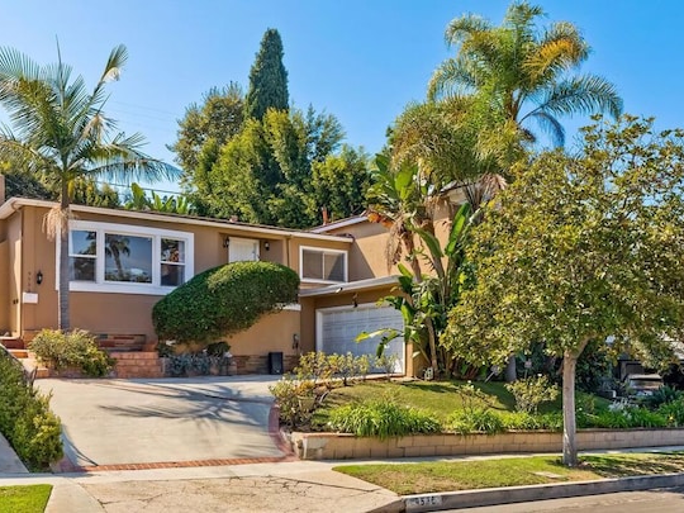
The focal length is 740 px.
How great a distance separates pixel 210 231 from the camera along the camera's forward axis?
76.8 feet

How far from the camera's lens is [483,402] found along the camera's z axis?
55.4 ft

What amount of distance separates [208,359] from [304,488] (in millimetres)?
11326

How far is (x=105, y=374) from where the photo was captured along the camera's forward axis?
17524mm

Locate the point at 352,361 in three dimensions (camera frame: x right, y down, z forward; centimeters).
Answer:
(24, 231, 1623)

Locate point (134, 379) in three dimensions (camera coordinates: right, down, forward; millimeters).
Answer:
(-5053, 2999, 18199)

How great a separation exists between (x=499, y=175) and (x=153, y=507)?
1330 cm

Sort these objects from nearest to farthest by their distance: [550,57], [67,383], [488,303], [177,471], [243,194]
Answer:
[177,471] → [488,303] → [67,383] → [550,57] → [243,194]

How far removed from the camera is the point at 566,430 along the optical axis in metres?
12.7

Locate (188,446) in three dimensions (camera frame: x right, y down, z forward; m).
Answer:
(-2.50, 3.09, 12.09)

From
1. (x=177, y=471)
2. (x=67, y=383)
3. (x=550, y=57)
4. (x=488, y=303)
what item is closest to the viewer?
(x=177, y=471)

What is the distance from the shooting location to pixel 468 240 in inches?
761

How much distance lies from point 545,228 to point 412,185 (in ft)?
29.0

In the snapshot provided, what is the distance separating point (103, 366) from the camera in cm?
1746

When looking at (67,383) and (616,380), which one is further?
(616,380)

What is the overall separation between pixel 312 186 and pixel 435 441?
76.9 ft

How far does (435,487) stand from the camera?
33.7 feet

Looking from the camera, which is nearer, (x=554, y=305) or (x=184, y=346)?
(x=554, y=305)

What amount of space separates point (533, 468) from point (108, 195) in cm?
2985

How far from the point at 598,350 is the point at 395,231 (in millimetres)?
7872

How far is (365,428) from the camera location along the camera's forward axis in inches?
497

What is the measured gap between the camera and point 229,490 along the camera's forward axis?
956cm

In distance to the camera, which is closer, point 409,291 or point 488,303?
point 488,303
